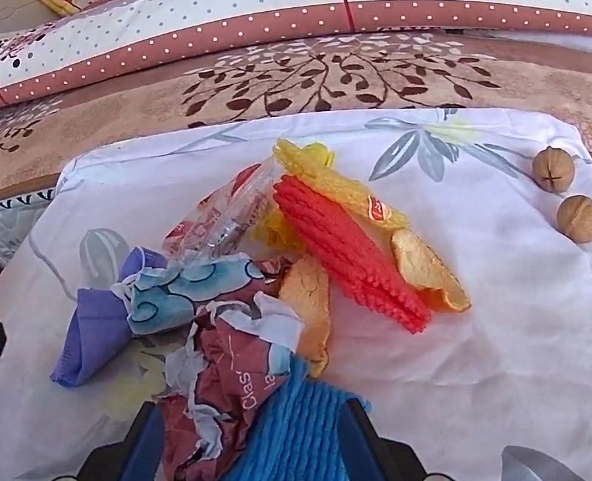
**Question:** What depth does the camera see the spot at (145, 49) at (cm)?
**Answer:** 55.2 cm

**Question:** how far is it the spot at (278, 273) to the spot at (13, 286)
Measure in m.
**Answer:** 0.217 m

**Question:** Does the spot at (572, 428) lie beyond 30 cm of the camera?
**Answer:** no

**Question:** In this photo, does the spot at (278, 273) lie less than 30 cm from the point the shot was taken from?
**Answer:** yes

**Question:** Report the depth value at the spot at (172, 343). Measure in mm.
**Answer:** 206 mm

